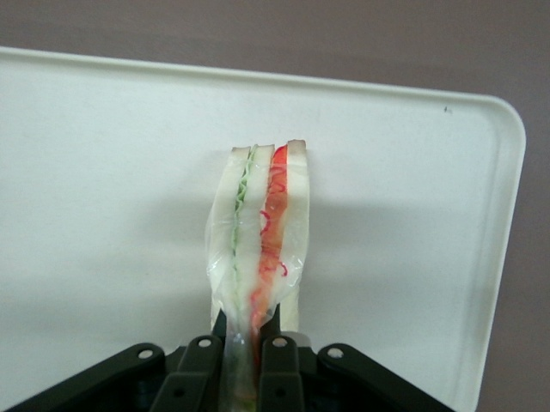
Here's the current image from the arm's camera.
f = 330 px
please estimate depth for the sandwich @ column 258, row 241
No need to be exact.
14 centimetres
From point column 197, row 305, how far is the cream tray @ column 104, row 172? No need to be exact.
11 centimetres
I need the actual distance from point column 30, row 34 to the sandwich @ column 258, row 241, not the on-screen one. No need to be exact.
19 centimetres
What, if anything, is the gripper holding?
It is holding a wrapped sandwich.
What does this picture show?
A black gripper holds a plastic-wrapped white-bread sandwich with green and red-orange layers over a cream tray on a brownish-grey surface.
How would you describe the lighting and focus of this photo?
The lighting is soft and somewhat dim, and the image is slightly soft but clear enough to make things out.
